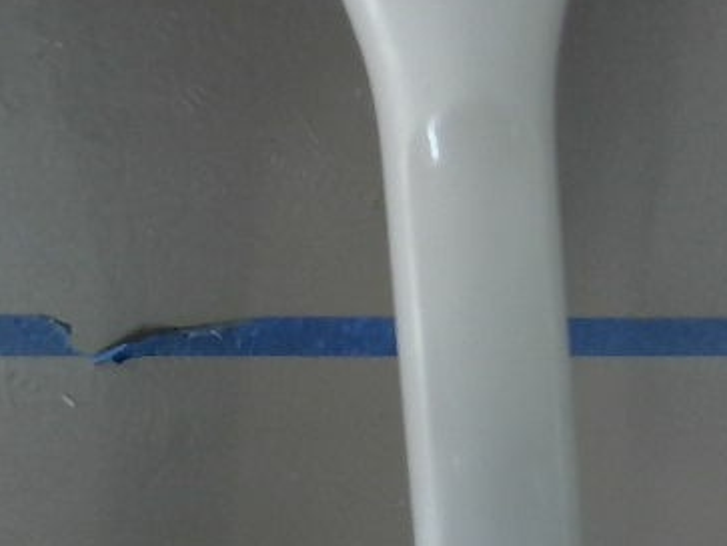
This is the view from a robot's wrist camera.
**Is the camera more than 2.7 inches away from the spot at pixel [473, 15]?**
yes

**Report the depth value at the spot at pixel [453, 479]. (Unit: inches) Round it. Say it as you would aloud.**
five inches

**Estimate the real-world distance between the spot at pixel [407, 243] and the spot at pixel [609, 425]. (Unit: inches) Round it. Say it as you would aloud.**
four inches

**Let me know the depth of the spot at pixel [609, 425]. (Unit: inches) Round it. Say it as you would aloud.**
nine inches

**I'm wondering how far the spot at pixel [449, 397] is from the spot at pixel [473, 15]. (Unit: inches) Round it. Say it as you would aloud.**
two inches

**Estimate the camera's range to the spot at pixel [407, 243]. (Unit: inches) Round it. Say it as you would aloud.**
five inches

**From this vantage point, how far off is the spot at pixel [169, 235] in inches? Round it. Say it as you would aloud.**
seven inches

